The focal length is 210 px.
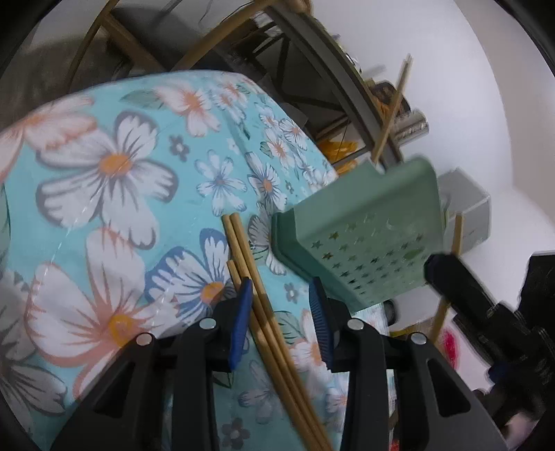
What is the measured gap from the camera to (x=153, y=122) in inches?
3.90

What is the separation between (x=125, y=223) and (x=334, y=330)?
9.3 centimetres

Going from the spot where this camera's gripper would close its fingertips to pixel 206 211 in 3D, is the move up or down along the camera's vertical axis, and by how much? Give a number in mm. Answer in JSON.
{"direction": "up", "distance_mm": 48}

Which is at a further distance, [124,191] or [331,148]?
[331,148]

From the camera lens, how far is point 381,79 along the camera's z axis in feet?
4.42

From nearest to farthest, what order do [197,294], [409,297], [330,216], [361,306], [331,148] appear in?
[197,294]
[330,216]
[361,306]
[331,148]
[409,297]

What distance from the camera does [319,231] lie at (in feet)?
0.54

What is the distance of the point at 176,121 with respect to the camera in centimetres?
11.8

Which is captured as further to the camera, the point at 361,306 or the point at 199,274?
the point at 361,306

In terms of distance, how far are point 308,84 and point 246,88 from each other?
4.471 feet

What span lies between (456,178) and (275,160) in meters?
2.33

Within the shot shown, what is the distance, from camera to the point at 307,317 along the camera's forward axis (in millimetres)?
167

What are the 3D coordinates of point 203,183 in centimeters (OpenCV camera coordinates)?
(-4.7, -3.2, 12.8)

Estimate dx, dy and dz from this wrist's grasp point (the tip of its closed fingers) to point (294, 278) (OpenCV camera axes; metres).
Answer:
(0.015, 0.003, 0.048)

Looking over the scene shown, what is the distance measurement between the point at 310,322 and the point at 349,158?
1.20 metres

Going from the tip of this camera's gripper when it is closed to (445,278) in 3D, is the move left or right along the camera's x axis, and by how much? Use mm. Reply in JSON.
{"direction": "right", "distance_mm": 80}

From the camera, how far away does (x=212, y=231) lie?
0.12 meters

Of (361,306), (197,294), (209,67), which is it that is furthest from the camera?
(209,67)

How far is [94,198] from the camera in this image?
61 millimetres

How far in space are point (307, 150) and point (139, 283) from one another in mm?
361

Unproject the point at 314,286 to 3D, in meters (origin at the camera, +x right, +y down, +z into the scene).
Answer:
(0.019, 0.027, 0.107)

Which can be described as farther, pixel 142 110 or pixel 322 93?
pixel 322 93

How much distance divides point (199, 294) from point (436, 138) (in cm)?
239.3

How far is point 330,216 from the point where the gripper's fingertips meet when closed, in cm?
7.1

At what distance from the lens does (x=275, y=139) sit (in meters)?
0.29

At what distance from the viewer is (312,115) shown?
1400 mm

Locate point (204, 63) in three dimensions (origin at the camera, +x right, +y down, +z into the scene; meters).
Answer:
(-0.200, -0.463, 0.420)
